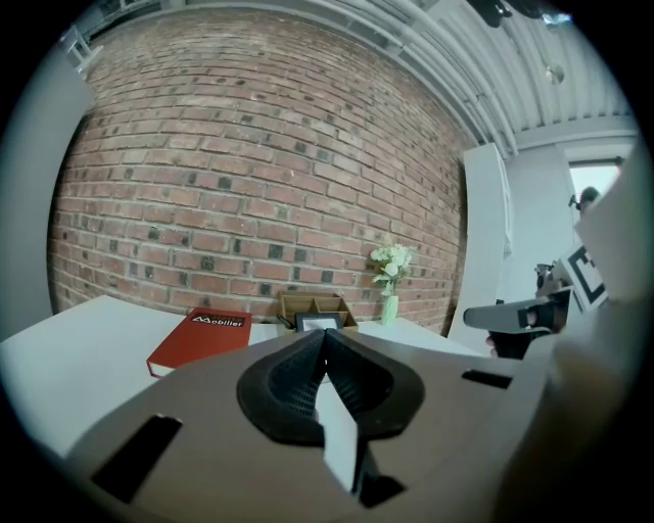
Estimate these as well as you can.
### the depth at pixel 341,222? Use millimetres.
512 mm

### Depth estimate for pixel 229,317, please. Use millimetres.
355 mm

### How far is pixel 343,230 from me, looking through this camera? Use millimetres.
518 mm

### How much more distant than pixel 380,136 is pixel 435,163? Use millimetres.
168 mm

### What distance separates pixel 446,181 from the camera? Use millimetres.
769 mm

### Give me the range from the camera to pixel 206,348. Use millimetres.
220 mm

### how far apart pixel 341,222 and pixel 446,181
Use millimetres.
839 mm

